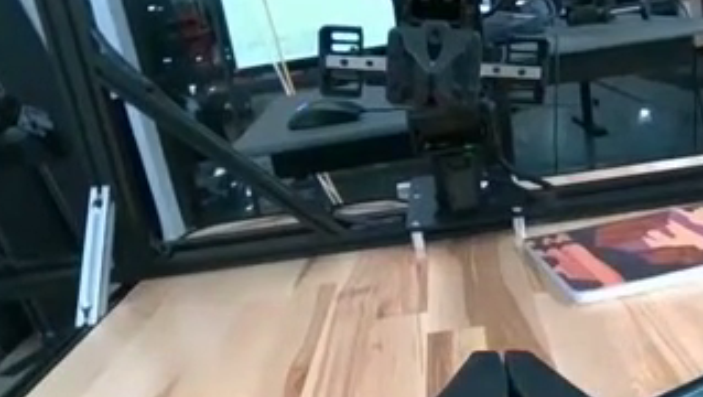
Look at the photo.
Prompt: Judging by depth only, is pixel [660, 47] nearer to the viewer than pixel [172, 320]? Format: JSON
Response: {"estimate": false}

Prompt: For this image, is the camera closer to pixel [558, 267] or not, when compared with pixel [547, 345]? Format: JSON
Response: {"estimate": false}

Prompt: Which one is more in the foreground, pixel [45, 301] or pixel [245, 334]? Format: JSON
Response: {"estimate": "pixel [245, 334]"}

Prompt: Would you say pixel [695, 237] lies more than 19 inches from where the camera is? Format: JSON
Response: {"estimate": true}

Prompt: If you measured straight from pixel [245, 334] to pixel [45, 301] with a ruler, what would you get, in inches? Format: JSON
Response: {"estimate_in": 13.6}

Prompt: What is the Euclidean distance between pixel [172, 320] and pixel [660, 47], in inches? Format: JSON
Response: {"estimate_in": 33.4}

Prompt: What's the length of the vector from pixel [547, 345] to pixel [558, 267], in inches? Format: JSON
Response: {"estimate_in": 5.1}

